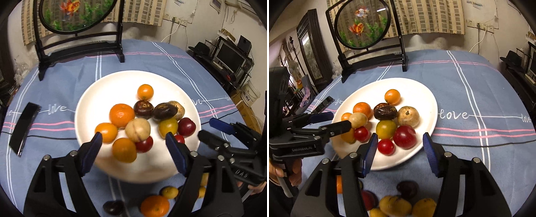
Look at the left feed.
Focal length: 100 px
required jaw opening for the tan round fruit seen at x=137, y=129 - 38 millimetres
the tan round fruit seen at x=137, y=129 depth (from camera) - 139 millimetres
